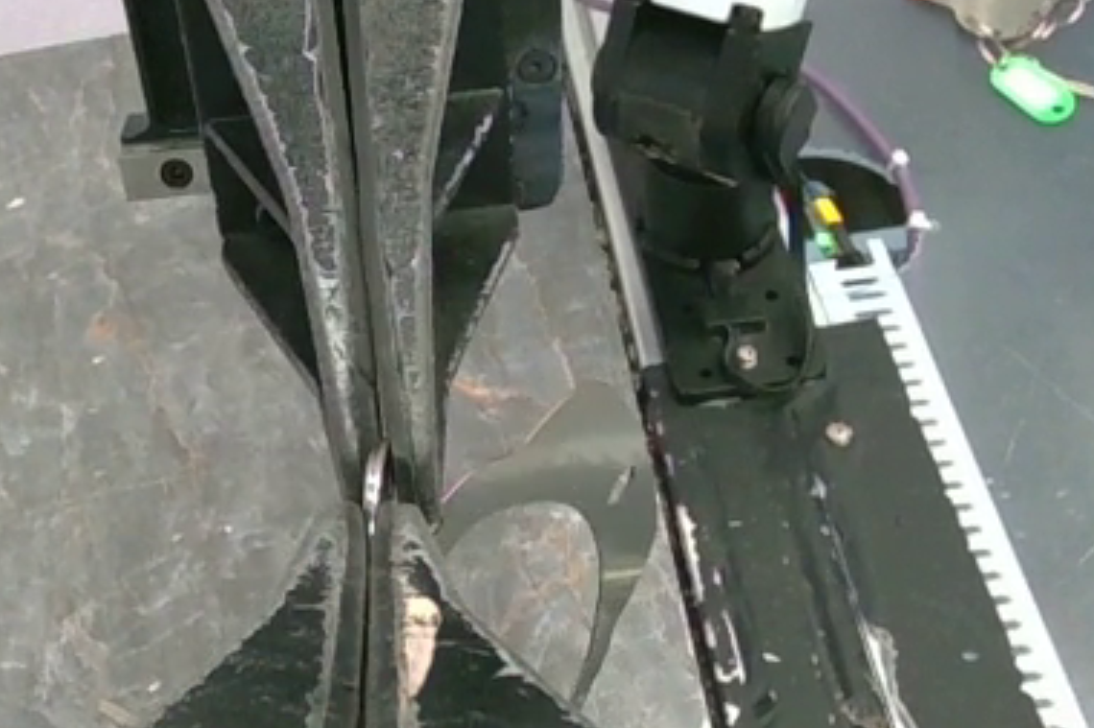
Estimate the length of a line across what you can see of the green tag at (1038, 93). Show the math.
Physical span ≈ 4.7 cm
Endpoints: (995, 64), (1071, 115)
Span in the image = √((1071 − 995)² + (115 − 64)²) = 92 px
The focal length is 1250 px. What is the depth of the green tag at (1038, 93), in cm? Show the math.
Distance from the camera = focal length × physical span ÷ span in the image = 1250 × 4.7 ÷ 92 = 63.9 cm
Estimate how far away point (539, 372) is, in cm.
59.7
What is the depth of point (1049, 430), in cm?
53.3
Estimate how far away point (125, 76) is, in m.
0.789
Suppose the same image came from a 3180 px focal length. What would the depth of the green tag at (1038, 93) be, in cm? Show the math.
Distance from the camera = focal length × physical span ÷ span in the image = 3180 × 4.7 ÷ 92 = 162.5 cm
